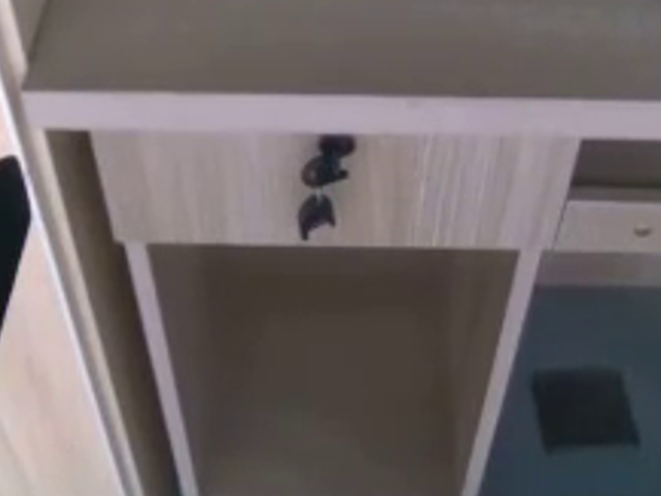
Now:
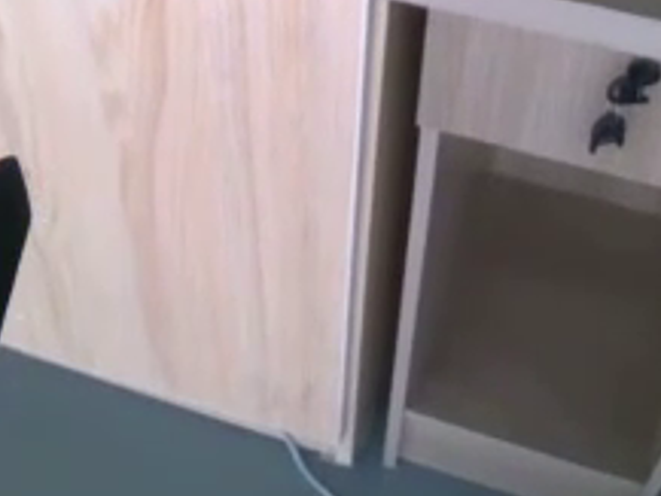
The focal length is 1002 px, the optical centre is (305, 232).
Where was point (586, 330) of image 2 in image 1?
[364, 359]
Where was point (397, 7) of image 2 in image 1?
[55, 135]
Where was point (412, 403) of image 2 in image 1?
[207, 493]
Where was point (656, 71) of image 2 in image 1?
[348, 143]
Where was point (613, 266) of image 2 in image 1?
[376, 283]
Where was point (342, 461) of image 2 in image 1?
out of view
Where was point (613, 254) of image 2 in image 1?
[373, 270]
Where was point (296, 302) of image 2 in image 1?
[48, 441]
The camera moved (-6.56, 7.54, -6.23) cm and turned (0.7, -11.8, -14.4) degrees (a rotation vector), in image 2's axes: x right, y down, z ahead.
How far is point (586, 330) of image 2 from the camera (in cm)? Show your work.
Match in image 1: (364, 359)
Lens distortion: small
Corrected for the turn = (364, 359) rotated by (-0.7, 11.8, 14.4) degrees = (538, 413)
Disparity in y = 413 − 330 = 83 px
Pixels from centre = 413 − 232 = 181 px
Depth = (focal length × move down − pixels from centre × move ahead) ÷ disparity = (1002 × 7.54 − 181 × (-6.23)) ÷ 83 = (7555.08 − (-1127.63)) ÷ 83 = 8682.71 ÷ 83 = 104.6 cm
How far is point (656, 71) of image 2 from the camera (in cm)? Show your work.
Match in image 1: (348, 143)
Lens distortion: small
Corrected for the turn = (348, 143) rotated by (-0.7, 11.8, 14.4) degrees = (578, 193)
Disparity in y = 193 − 71 = 122 px
Pixels from centre = 193 − 232 = -39 px
Depth = (focal length × move down − pixels from centre × move ahead) ÷ disparity = (1002 × 7.54 − (-39) × (-6.23)) ÷ 122 = (7555.08 − 242.97) ÷ 122 = 7312.11 ÷ 122 = 59.9 cm
